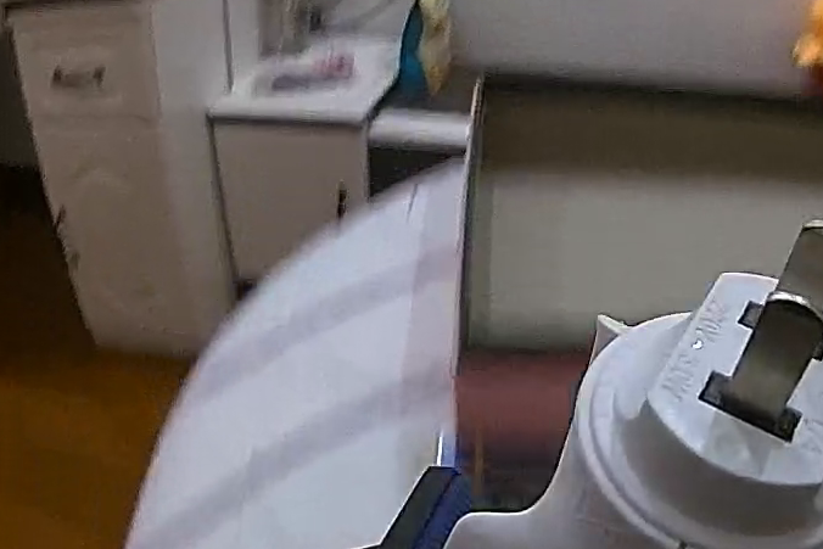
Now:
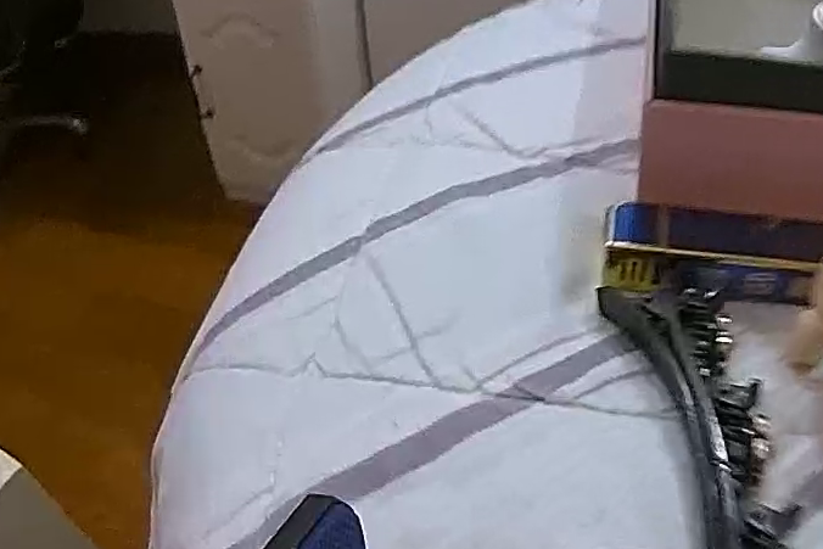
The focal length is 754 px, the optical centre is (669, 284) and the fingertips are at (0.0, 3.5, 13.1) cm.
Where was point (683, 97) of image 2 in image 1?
[490, 352]
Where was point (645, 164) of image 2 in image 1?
[458, 415]
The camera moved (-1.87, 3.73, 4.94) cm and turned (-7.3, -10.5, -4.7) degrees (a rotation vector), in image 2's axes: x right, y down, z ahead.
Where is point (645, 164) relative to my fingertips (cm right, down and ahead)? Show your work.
In image 1: (458, 415)
Lens distortion: small
Without the rotation = (458, 415) rotated by (7.3, 10.5, 4.7) degrees = (597, 303)
Shift in y = 303 - 164 = 139 px
Pixels from centre = 303 - 284 = 19 px
Depth = (focal length * move down - pixels from centre * move ahead) / shift = (754 * 3.73 - 19 * 4.94) / 139 = (2812.42 - 93.86) / 139 = 2718.56 / 139 = 19.6 cm
Right of the camera = (x - centre x) * depth / focal length = (645 - 669) * 19.6 / 754 = -0.6 cm
Down from the camera = (y - centre y) * depth / focal length = (164 - 284) * 19.6 / 754 = -3.1 cm
Offset = (right, down, depth) - fingertips = (-0.6, -3.1, 19.6) - (0.0, 3.5, 13.1) = (-0.6, -6.6, 6.5) cm
Between the fingers? no
